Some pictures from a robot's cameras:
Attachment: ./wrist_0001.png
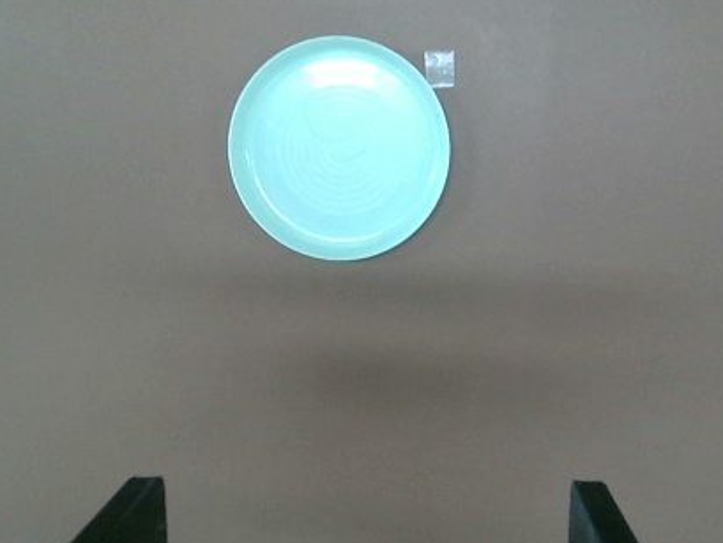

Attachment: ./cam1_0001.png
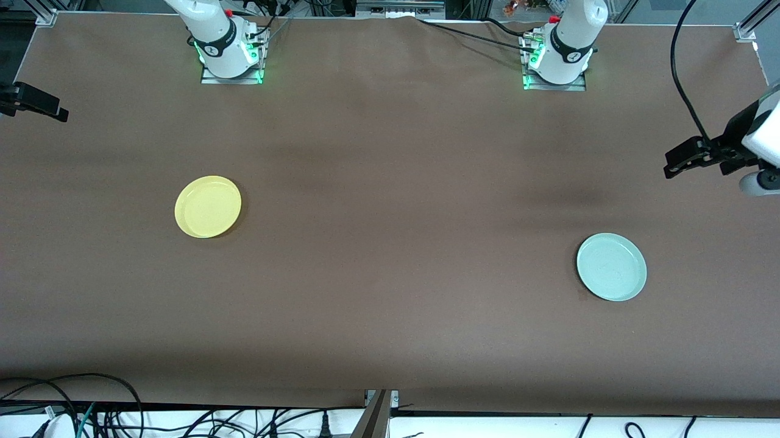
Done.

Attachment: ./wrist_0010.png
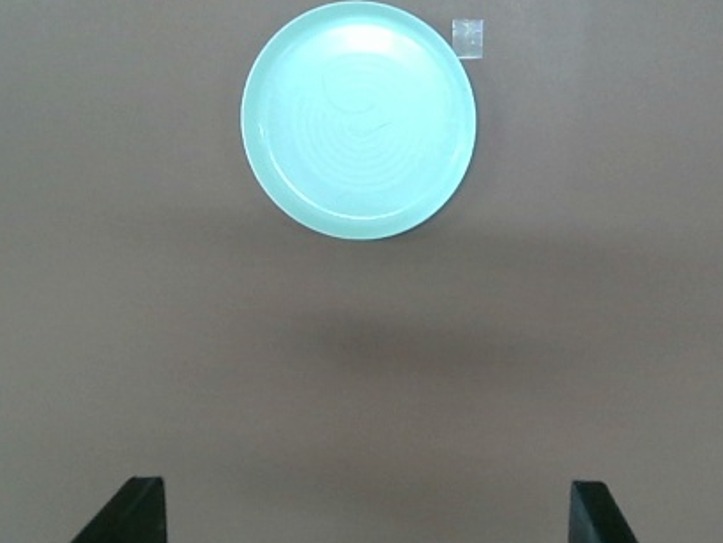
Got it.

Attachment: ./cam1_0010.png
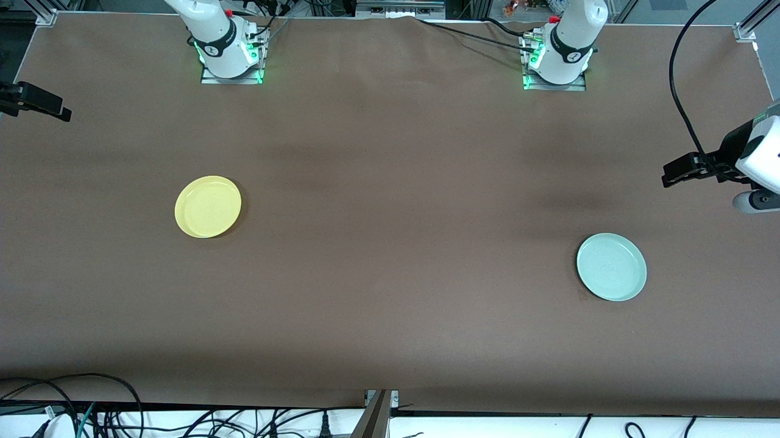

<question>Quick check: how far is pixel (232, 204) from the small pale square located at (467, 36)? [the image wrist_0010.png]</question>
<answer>Approximately 23.5 cm</answer>
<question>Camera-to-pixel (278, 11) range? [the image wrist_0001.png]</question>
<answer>Approximately 56.9 cm</answer>
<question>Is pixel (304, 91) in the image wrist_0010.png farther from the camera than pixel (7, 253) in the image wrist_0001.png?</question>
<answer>No</answer>
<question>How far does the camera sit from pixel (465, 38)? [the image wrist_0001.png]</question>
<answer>Approximately 55.5 cm</answer>
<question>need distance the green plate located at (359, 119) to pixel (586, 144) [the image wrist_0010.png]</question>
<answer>Approximately 18.2 cm</answer>
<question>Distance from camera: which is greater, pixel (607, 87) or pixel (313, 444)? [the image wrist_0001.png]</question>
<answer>Pixel (313, 444)</answer>
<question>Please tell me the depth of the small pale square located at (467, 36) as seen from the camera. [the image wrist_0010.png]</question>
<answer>Approximately 52.2 cm</answer>
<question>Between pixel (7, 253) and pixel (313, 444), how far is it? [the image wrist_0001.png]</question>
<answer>Approximately 32.4 cm</answer>
